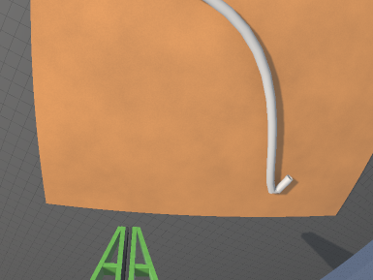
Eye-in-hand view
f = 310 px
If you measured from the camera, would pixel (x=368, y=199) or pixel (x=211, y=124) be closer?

pixel (x=211, y=124)

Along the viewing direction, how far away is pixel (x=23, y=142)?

19.9 cm

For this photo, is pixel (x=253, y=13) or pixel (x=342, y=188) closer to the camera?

pixel (x=253, y=13)

